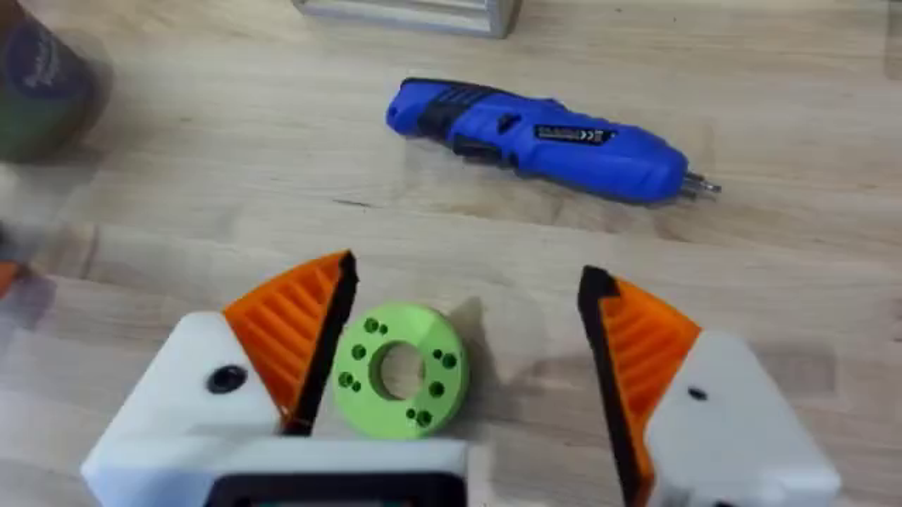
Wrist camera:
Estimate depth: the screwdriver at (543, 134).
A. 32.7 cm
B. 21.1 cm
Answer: A. 32.7 cm
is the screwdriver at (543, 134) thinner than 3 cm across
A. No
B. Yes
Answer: A. No
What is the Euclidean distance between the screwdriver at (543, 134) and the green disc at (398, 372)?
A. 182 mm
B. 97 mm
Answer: A. 182 mm
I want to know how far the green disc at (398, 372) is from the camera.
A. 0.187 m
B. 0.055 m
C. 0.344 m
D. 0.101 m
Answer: C. 0.344 m
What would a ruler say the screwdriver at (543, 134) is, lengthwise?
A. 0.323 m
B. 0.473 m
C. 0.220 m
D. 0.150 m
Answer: C. 0.220 m
